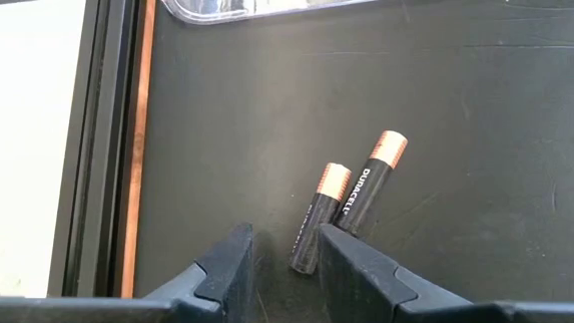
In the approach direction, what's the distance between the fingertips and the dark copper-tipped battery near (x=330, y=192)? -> Estimated 25 millimetres.
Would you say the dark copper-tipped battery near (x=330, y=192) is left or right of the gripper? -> Right, as far as I can tell.
